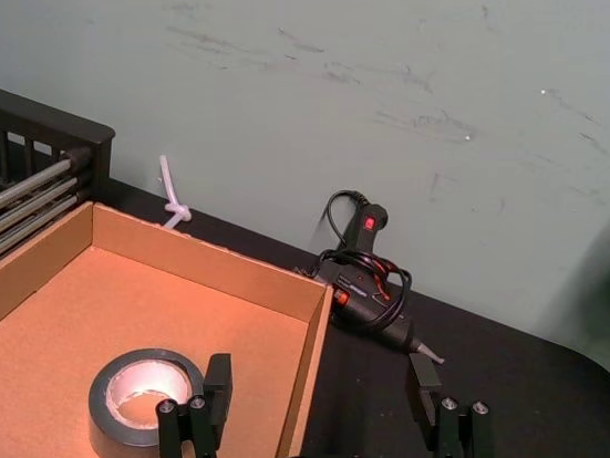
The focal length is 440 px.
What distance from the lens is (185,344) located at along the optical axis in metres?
0.293

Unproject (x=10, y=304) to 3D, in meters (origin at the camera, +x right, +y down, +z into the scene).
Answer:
(-0.186, 0.048, 0.272)

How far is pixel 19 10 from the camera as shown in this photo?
0.395m

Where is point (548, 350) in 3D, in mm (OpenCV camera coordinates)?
(226, 113, 400)

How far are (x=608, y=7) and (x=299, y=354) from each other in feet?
1.056

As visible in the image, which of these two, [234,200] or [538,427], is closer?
[538,427]

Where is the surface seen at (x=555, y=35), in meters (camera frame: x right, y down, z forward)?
(0.179, -0.138, 0.311)

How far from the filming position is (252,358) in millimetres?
299

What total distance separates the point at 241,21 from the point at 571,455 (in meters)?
0.410

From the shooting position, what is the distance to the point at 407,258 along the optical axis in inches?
16.40

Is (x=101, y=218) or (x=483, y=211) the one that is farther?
(x=483, y=211)

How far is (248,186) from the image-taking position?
16.44 inches

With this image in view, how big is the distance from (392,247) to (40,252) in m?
0.289

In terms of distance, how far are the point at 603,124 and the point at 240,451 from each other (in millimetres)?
345

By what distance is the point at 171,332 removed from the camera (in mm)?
298

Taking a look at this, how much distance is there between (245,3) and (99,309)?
0.257 m

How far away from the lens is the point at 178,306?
1.052 ft

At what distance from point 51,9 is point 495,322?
49.7 cm

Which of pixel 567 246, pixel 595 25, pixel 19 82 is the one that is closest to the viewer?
pixel 595 25

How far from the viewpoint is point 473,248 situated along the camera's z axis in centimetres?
39.8

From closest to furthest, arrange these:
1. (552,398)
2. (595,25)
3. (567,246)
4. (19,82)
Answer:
(595,25)
(552,398)
(567,246)
(19,82)

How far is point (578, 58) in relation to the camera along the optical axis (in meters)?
0.314

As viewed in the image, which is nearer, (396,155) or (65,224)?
(65,224)
